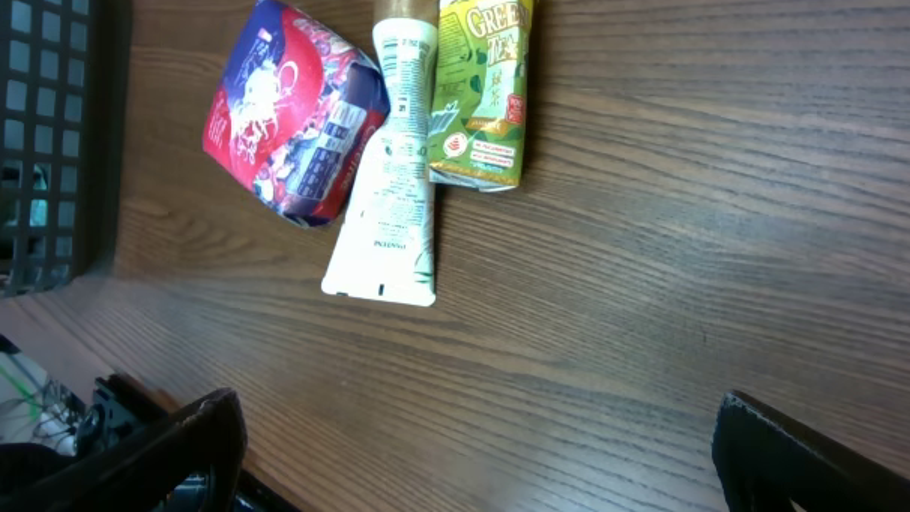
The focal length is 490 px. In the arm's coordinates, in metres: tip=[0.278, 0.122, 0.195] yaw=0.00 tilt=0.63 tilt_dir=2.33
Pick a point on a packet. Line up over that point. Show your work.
Packet: at (475, 137)
Going straight down, the gripper lands at: (640, 304)
Offset right in the picture ≈ -0.083 m
Offset up in the picture ≈ 0.094 m
Picture right, in the arm's axes = (cos(yaw), sin(yaw)) = (cos(0.00), sin(0.00)) = (1.000, 0.000)
Picture up, in the arm's axes = (-sin(yaw), cos(yaw)) = (0.000, 1.000)
Move = offset right × picture right + offset up × picture up = -0.083 × (1.000, 0.000) + 0.094 × (0.000, 1.000) = (-0.083, 0.094) m
New position = tip + move = (0.278, 0.122) + (-0.083, 0.094) = (0.195, 0.216) m
Distance to move = √((-0.083)² + 0.094²) = 0.125 m
Lined up to begin with (within 0.02 m)? 0.125 ≥ 0.02, so no
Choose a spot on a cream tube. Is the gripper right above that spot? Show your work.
Cream tube: at (382, 262)
Going straight down, the gripper lands at: (640, 304)
Offset right in the picture ≈ -0.163 m
Offset up in the picture ≈ 0.022 m
Picture right, in the arm's axes = (cos(yaw), sin(yaw)) = (cos(0.00), sin(0.00)) = (1.000, 0.000)
Picture up, in the arm's axes = (-sin(yaw), cos(yaw)) = (0.000, 1.000)
Move = offset right × picture right + offset up × picture up = -0.163 × (1.000, 0.000) + 0.022 × (0.000, 1.000) = (-0.163, 0.022) m
New position = tip + move = (0.278, 0.122) + (-0.163, 0.022) = (0.115, 0.144) m
Distance to move = √((-0.163)² + 0.022²) = 0.164 m
Lined up (within 0.02 m)? 0.164 ≥ 0.02, so no
